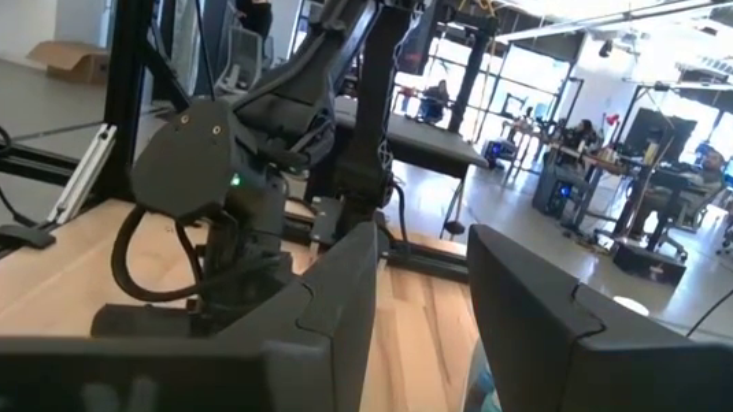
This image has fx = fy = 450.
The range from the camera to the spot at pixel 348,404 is 75 mm.
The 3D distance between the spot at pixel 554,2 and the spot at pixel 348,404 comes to 5509 mm.
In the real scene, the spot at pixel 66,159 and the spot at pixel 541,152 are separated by 4992 mm, point to point.
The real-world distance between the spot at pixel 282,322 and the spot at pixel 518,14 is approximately 5511 mm.
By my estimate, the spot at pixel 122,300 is 454 mm from the camera.
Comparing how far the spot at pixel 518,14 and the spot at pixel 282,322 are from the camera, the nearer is the spot at pixel 282,322.
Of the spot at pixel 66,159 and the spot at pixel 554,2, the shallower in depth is the spot at pixel 66,159.
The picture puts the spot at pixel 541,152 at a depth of 4990 mm.
